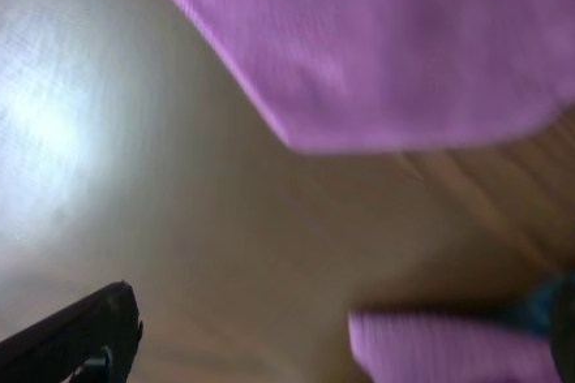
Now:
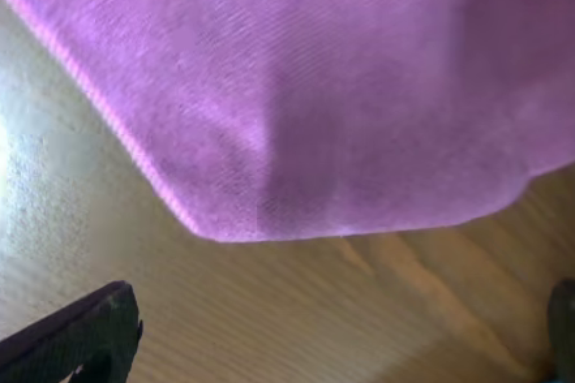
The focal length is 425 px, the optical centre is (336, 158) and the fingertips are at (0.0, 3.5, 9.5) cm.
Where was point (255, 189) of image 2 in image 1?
[331, 113]
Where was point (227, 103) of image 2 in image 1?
[308, 49]
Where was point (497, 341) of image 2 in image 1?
[528, 240]
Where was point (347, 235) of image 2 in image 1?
[402, 150]
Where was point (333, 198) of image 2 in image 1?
[390, 120]
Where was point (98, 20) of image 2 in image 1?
out of view
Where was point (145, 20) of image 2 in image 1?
out of view
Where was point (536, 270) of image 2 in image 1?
[566, 182]
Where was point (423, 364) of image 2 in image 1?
[461, 255]
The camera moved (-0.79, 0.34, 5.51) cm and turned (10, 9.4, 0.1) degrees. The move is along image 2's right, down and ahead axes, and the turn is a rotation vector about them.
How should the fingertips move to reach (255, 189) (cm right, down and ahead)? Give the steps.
Match in image 1: (331, 113)
Lens distortion: small
With the camera's turn undone = (331, 113) rotated by (-10, -9.4, -0.1) degrees = (260, 188)
Shift in x = 260 − 255 = 5 px, too small to triangulate
Depth ≈ 18.0 cm
Right of the camera = (x − centre x) × depth ÷ focal length = (255 − 336) × 18.0 ÷ 425 = -3.4 cm
Down from the camera = (y − centre y) × depth ÷ focal length = (189 − 158) × 18.0 ÷ 425 = 1.3 cm
Offset = (right, down, depth) − fingertips = (-3.4, 1.3, 18.0) − (0.0, 3.5, 9.5) = (-3.4, -2.2, 8.5) cm
Between the fingers? no
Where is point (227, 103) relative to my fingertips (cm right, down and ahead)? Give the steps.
Match in image 1: (308, 49)
Lens distortion: small
With the camera's turn undone = (308, 49) rotated by (-10, -9.4, -0.1) degrees = (238, 124)
Shift in y = 124 − 103 = 21 px
Pixels from centre = 124 − 158 = -34 px
Depth = (focal length × move down − pixels from centre × move ahead) ÷ shift = (425 × 0.34 − (-34) × 5.51) ÷ 21 = (144.5 − (-187.34)) ÷ 21 = 331.84 ÷ 21 = 15.8 cm
Right of the camera = (x − centre x) × depth ÷ focal length = (227 − 336) × 15.8 ÷ 425 = -4.1 cm
Down from the camera = (y − centre y) × depth ÷ focal length = (103 − 158) × 15.8 ÷ 425 = -2.0 cm
Offset = (right, down, depth) − fingertips = (-4.1, -2.0, 15.8) − (0.0, 3.5, 9.5) = (-4.1, -5.5, 6.3) cm
Between the fingers? no
